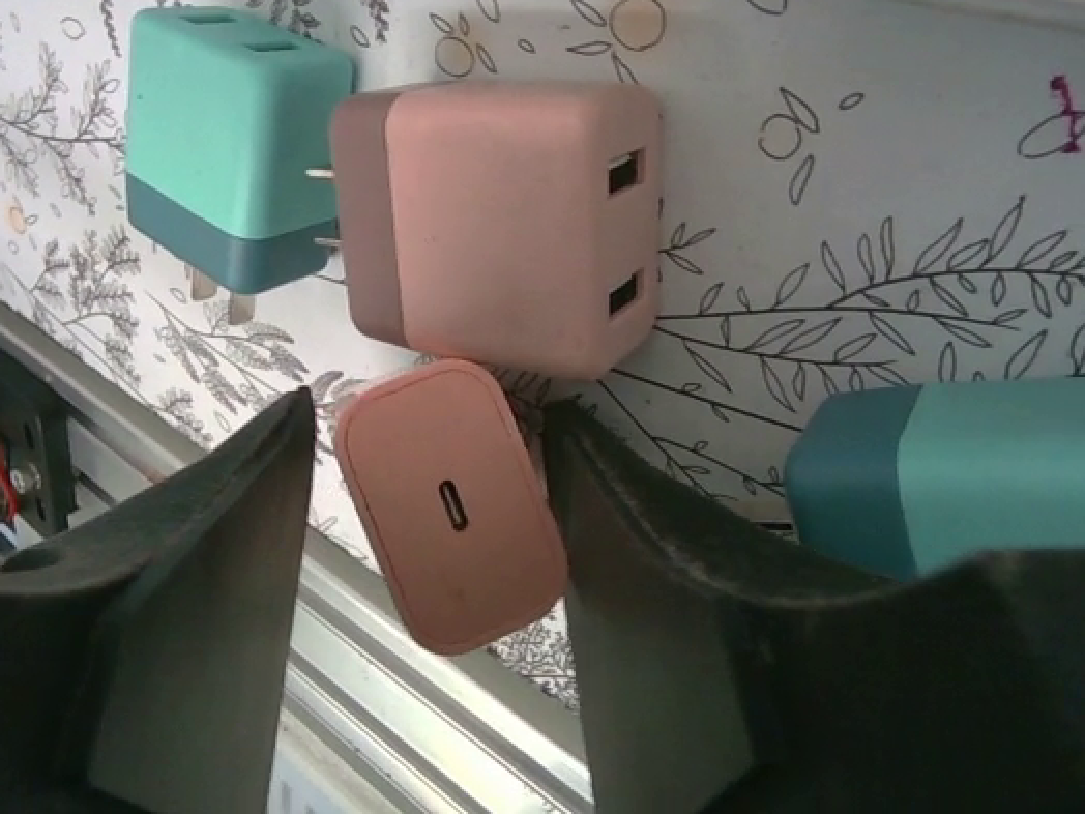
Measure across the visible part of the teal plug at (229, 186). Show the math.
Physical size: about 5.3 cm
Opposite edges: (220, 283), (247, 11)
Apparent size = sqrt((247 - 220)^2 + (283 - 11)^2) = 273 px
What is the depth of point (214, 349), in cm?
21.7
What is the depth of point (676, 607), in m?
0.068
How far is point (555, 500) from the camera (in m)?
0.134
